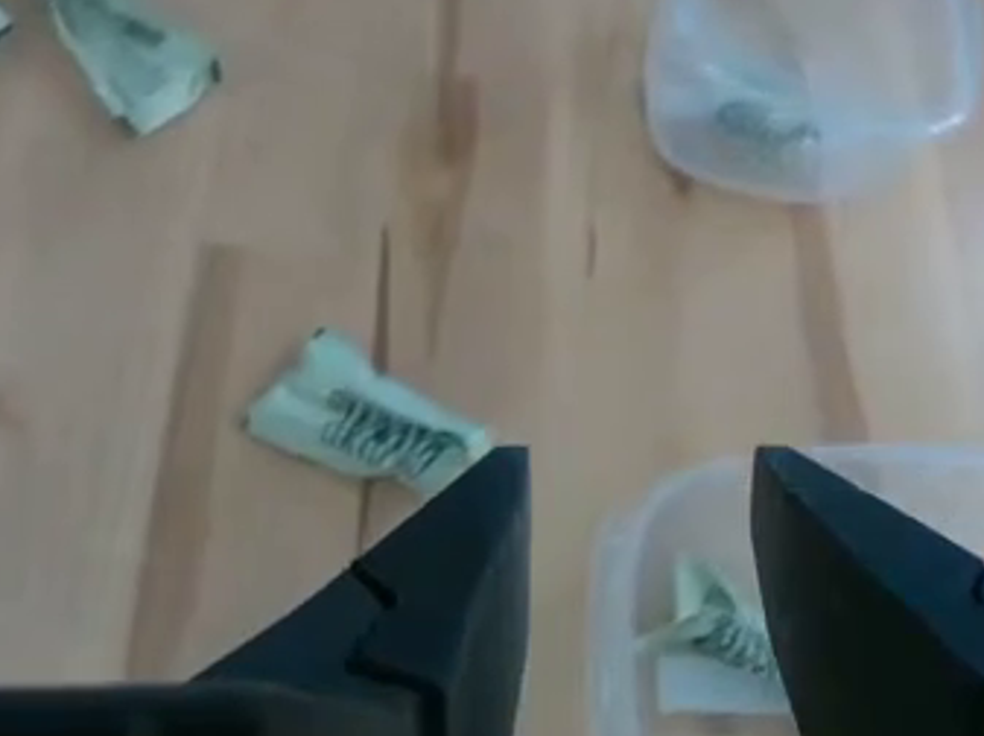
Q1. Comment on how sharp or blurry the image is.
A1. The image is rather soft and blurry.

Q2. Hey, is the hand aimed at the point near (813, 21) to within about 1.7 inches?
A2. no

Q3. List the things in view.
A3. Green packets, plastic tubs, gripper jaws, wooden surface

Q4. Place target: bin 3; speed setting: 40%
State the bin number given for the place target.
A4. The place target is bin 3.

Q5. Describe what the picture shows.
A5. Dark gripper jaws reach over a wooden surface where small pale green packets with dark printing lie loose and in translucent plastic tubs.

